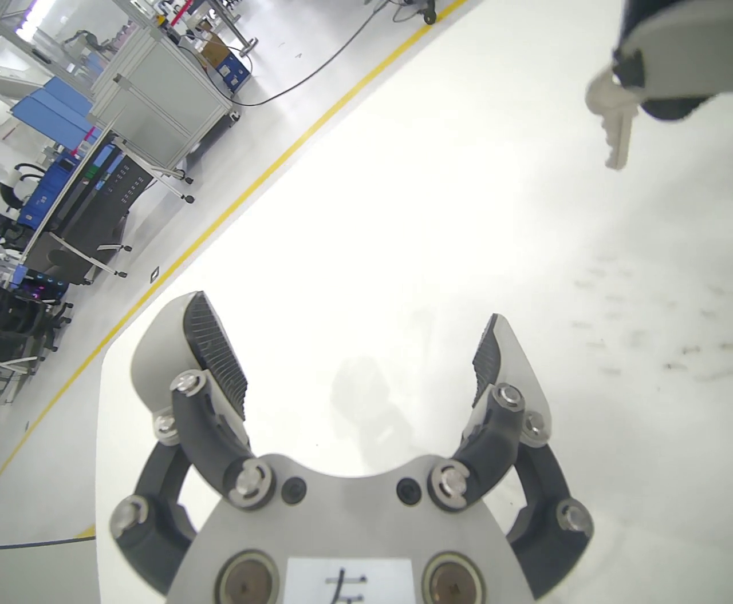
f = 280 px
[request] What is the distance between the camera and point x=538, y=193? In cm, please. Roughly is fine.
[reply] 16 cm.
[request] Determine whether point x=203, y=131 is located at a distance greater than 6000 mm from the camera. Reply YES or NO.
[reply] NO.
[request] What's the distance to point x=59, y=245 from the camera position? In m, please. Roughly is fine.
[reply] 2.72 m.
